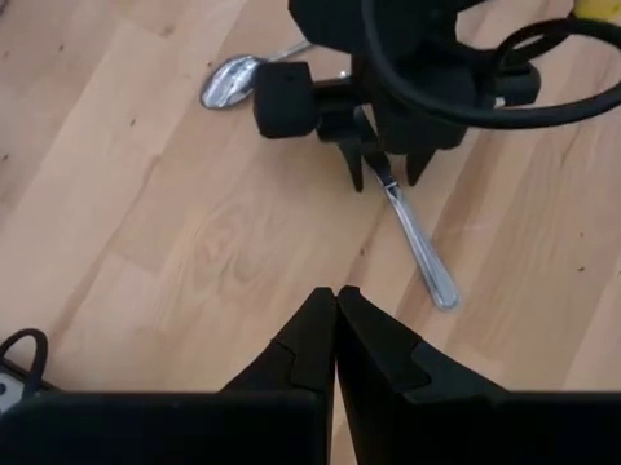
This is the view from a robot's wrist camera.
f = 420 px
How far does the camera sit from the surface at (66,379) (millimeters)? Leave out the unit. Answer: 333
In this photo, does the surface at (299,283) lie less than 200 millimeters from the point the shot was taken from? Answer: Nope.
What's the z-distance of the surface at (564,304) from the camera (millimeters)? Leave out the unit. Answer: 342
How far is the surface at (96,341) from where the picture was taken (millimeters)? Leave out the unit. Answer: 337
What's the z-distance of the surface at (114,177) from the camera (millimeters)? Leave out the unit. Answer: 355
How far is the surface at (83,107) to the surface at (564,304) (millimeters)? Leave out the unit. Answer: 440
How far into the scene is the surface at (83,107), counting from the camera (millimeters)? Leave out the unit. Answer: 363
